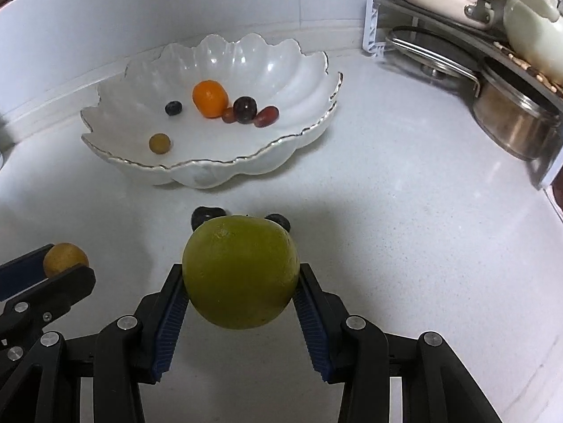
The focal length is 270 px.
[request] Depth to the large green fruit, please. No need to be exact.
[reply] About 9 cm.
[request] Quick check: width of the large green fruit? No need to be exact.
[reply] About 4 cm.
